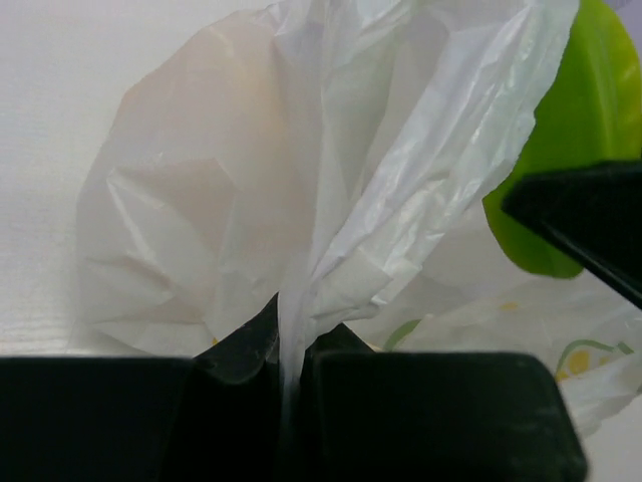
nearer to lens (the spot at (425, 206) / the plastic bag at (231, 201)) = the spot at (425, 206)
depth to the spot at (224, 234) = 0.219 metres
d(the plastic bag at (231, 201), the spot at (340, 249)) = 0.147 metres
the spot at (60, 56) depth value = 0.255 metres
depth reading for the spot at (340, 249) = 0.088 metres
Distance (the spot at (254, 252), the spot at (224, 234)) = 0.020 metres
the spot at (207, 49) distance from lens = 0.244 metres
